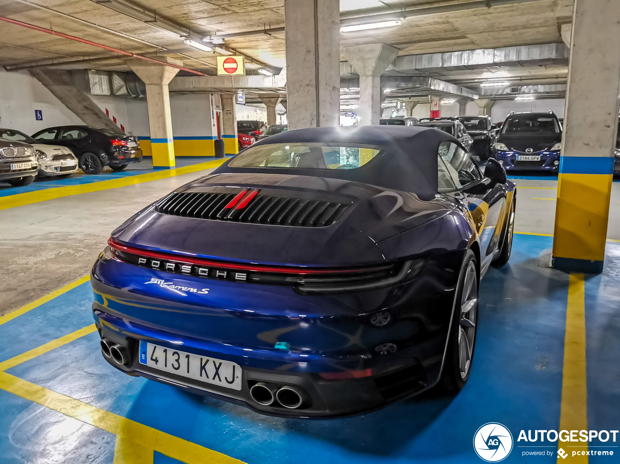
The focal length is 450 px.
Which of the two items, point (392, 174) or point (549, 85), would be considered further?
point (549, 85)

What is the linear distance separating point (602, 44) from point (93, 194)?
9.15m

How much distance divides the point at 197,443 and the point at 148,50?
47.8ft

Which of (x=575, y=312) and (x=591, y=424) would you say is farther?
(x=575, y=312)

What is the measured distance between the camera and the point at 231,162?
9.07 feet

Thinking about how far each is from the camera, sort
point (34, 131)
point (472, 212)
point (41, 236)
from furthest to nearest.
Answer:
point (34, 131) > point (41, 236) > point (472, 212)

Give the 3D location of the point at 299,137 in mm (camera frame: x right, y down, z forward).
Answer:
(-67, -581, 2764)

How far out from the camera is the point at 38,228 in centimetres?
623

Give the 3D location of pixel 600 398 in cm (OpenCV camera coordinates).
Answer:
(143, 82, 221)

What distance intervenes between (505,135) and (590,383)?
1038 cm

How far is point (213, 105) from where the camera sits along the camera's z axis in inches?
890

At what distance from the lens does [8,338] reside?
2.92 metres

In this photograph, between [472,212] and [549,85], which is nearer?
[472,212]

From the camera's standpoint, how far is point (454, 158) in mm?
2992

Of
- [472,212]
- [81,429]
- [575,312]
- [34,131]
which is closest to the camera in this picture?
[81,429]

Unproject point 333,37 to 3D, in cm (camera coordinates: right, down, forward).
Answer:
(34, -280, 645)

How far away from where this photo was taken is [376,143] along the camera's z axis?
93.3 inches

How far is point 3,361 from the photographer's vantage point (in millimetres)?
2633

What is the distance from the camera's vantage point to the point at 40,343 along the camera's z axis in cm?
285

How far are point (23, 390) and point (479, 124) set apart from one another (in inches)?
650

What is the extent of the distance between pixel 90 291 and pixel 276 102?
27.4 meters

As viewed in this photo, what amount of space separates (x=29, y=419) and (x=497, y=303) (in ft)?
9.94

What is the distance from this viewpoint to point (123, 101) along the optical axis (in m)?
21.5
